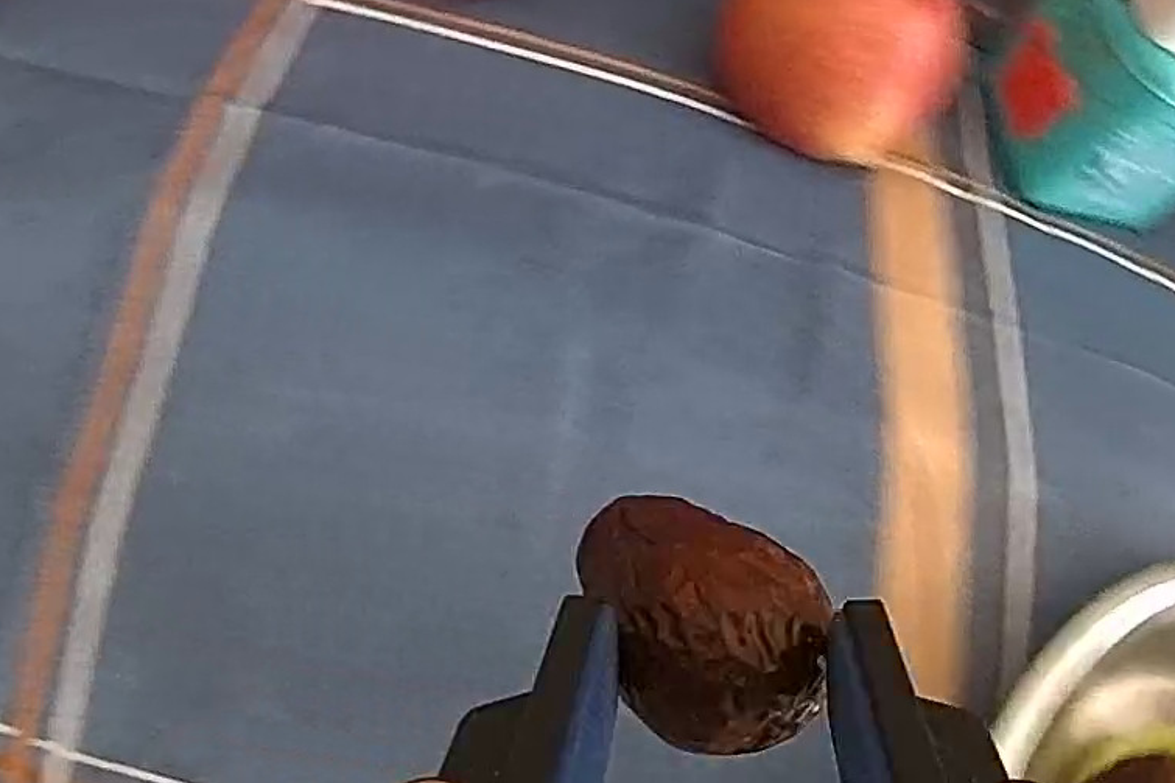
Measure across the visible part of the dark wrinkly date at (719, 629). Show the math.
True size ~ 3.7 cm
Opposite edges: (670, 499), (764, 748)
Apparent size = sqrt((764 - 670)**2 + (748 - 499)**2) = 266 px
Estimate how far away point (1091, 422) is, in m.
0.289
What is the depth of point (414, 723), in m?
0.190
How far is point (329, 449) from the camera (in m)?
0.208
